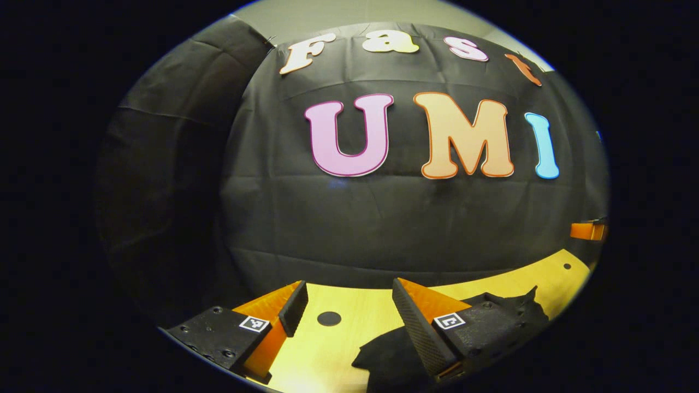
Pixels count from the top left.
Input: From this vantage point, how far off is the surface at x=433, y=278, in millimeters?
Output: 475 mm.
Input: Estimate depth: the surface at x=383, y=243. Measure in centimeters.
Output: 51.1 cm.
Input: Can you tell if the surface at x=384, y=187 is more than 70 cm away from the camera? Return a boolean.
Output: False
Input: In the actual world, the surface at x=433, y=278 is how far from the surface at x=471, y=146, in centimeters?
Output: 48.8 cm.
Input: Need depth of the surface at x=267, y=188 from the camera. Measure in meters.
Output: 0.597 m.
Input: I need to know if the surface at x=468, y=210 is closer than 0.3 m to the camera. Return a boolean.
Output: False
